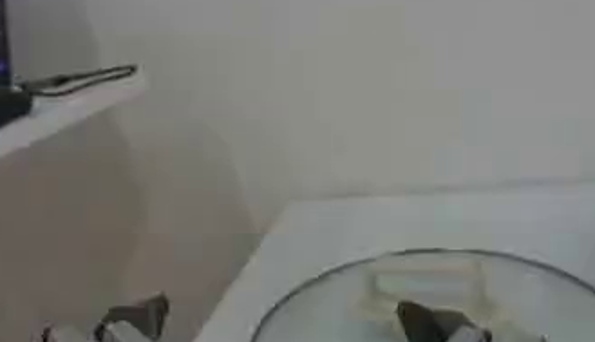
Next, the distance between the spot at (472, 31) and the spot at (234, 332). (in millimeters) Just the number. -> 426
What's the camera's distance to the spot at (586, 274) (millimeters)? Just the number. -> 528
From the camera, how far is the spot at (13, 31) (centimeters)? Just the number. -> 85.7
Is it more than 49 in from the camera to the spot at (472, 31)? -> nope
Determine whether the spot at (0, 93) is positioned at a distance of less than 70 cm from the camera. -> yep
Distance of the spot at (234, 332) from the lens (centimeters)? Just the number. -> 53.1
